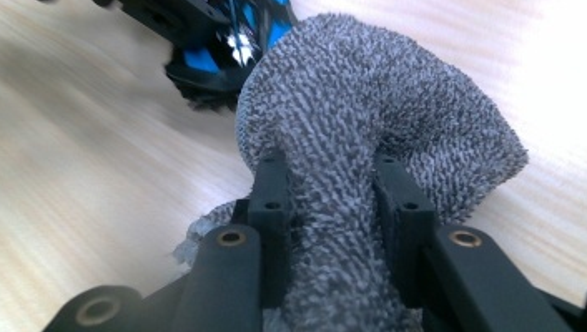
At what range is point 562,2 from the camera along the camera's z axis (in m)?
0.228

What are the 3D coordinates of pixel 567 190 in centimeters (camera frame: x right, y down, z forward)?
(12.4, 1.1, 16.2)

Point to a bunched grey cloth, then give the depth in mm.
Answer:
(373,110), 106 mm

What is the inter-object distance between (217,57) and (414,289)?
13.2 centimetres

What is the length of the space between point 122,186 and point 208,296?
0.415ft

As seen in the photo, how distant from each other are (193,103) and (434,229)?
0.482ft

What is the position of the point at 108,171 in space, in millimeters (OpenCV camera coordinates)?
(-86, 3, 167)

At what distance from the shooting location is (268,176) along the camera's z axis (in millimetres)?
87

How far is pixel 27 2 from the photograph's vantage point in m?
0.230

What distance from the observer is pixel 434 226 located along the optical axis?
0.241ft

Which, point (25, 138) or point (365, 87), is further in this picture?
point (25, 138)

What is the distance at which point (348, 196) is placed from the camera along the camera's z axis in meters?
0.086

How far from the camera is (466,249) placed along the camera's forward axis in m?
0.066

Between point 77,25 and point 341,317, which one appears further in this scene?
point 77,25

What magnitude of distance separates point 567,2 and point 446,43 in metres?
0.094

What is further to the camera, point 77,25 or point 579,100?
point 77,25

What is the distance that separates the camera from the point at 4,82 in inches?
7.70

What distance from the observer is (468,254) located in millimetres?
64
